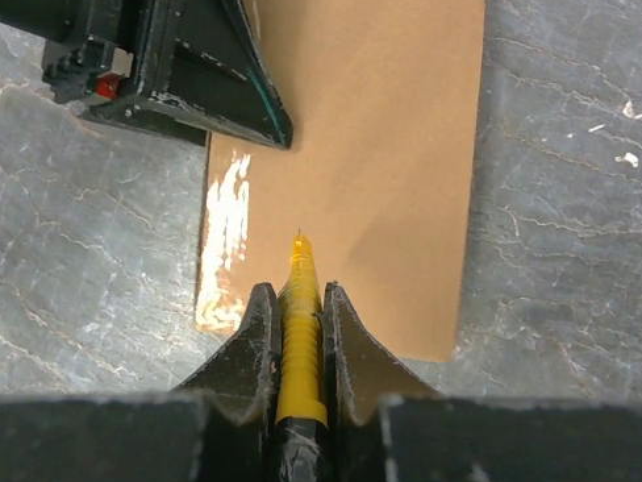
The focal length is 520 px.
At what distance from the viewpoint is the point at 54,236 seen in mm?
322

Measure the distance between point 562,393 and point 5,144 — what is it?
365mm

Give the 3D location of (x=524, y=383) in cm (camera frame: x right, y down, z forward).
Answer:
(10.7, 7.5, 27.2)

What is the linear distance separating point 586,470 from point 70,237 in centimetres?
33.7

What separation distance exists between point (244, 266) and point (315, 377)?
169 millimetres

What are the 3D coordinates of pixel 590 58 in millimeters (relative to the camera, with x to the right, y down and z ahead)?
(138, -94, 264)

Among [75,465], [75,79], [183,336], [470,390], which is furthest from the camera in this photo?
[183,336]

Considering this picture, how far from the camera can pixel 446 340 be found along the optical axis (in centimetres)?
25.1

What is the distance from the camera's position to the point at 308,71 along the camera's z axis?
257 mm

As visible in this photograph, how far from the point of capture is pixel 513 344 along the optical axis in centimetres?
27.2

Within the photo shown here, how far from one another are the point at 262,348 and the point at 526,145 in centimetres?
22.0

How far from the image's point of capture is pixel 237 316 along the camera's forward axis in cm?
26.6

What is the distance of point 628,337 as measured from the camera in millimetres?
262

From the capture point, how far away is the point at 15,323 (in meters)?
0.328

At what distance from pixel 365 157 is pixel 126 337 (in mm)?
183

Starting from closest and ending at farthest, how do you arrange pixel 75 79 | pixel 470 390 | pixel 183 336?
pixel 75 79 < pixel 470 390 < pixel 183 336

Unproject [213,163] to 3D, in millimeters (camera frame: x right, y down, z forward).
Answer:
(-56, -40, 266)

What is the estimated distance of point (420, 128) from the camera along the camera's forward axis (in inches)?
9.75

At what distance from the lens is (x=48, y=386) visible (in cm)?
32.4

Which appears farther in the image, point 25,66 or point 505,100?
point 25,66

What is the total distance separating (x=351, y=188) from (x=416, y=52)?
0.239 feet

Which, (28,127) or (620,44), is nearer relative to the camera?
(620,44)

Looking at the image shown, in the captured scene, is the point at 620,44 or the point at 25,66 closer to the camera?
the point at 620,44
